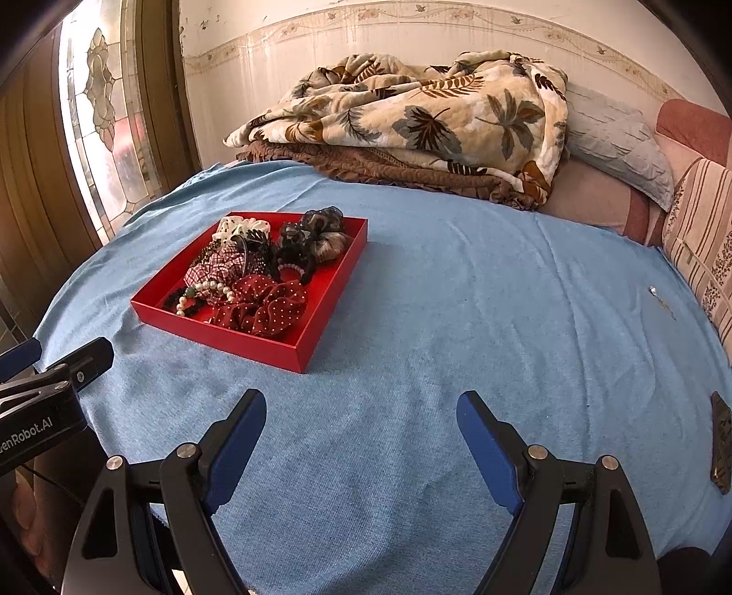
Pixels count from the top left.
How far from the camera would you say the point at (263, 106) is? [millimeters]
843 mm
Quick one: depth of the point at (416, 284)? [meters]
0.325 m
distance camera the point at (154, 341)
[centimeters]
25.4 cm
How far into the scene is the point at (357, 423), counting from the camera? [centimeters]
20.2 cm
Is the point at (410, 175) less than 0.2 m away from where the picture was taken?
nope
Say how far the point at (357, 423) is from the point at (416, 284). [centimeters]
18.3 cm
